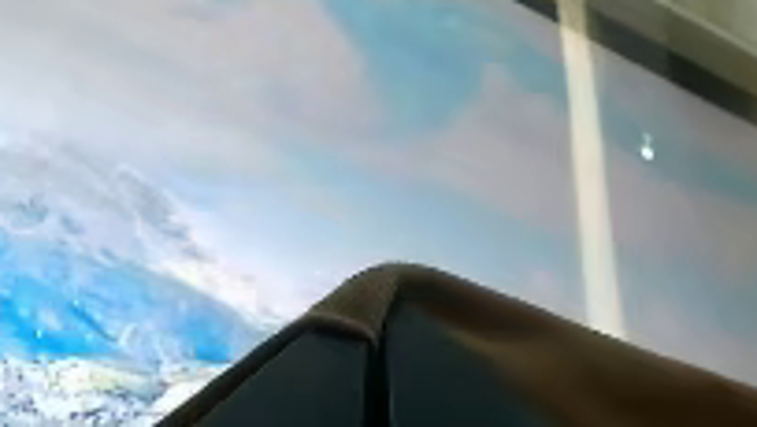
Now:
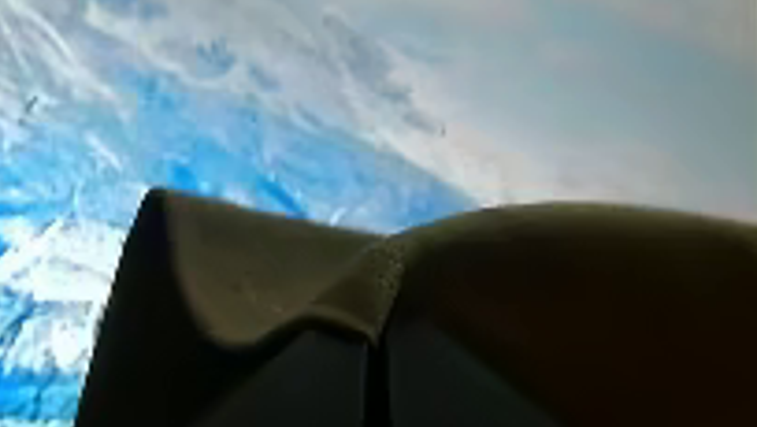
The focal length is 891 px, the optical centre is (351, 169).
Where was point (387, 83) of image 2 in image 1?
[169, 224]
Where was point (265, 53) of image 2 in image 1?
[73, 205]
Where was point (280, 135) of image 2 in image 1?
[84, 269]
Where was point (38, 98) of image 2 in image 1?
out of view
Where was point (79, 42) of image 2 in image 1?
out of view
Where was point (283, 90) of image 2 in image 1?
[87, 234]
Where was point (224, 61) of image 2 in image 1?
[40, 213]
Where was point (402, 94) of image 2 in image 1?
[181, 232]
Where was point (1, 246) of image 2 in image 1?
out of view
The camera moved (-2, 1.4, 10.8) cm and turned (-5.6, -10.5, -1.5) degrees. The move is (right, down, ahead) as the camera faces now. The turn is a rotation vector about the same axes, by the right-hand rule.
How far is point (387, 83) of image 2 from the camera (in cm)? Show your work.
In image 1: (169, 224)
Lens distortion: small
With the camera's turn undone = (169, 224) rotated by (5.6, 10.5, 1.5) degrees = (335, 134)
Shift in x = 335 - 387 = -52 px
Pixels from centre = 335 - 351 = -16 px
Depth = (focal length * move right - pixels from centre * move ahead) / shift = (891 * (-2) - (-16) * 10.8) / (-52) = (-1782 - (-172.8)) / (-52) = -1609.2 / (-52) = 30.9 cm
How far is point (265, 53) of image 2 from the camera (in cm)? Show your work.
In image 1: (73, 205)
Lens distortion: small
With the camera's turn undone = (73, 205) rotated by (5.6, 10.5, 1.5) degrees = (245, 113)
Shift in y = 113 - 53 = 60 px
Pixels from centre = 113 - 169 = -56 px
Depth = (focal length * move down - pixels from centre * move ahead) / shift = (891 * 1.4 - (-56) * 10.8) / 60 = (1247.4 - (-604.8)) / 60 = 1852.2 / 60 = 30.9 cm
